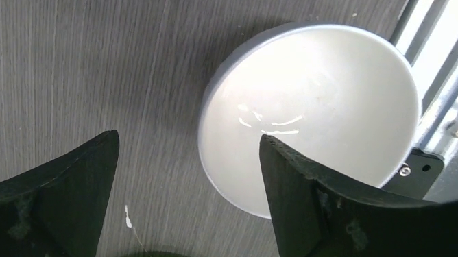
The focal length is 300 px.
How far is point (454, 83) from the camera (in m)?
0.212
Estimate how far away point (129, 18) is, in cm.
19.7
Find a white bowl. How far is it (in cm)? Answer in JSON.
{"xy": [293, 77], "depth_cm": 19.9}
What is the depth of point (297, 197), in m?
0.098
